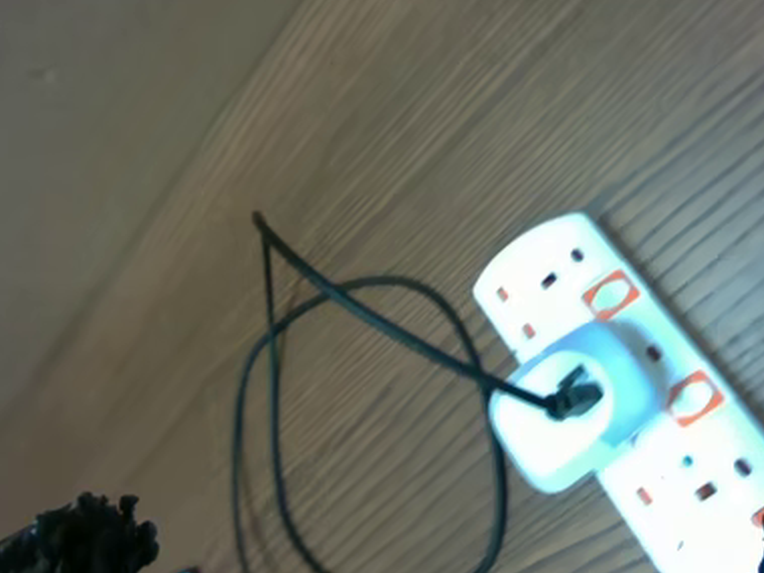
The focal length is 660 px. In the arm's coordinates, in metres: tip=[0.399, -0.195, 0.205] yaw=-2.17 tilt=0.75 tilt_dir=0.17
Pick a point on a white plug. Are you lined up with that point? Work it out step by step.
White plug: pixel (565, 448)
Spot straight below the gripper: (723, 420)
Error right in the image ≈ -0.051 m
Error up in the image ≈ -0.011 m
Image right, in the arm's axes = (cos(yaw), sin(yaw)) = (cos(-2.17), sin(-2.17)) = (-0.564, -0.826)
Image up, in the arm's axes = (-sin(yaw), cos(yaw)) = (0.826, -0.564)
Move = error right · image right + error up · image up = -0.051 · (-0.564, -0.826) + (-0.011) · (0.826, -0.564) = (0.020, 0.048) m
Target = tip + move = (0.399, -0.195) + (0.020, 0.048) = (0.419, -0.147) m
Length of the move = √(0.020² + 0.048²) = 0.052 m
Lined up (within 0.02 m)? 0.052 ≥ 0.02, so no
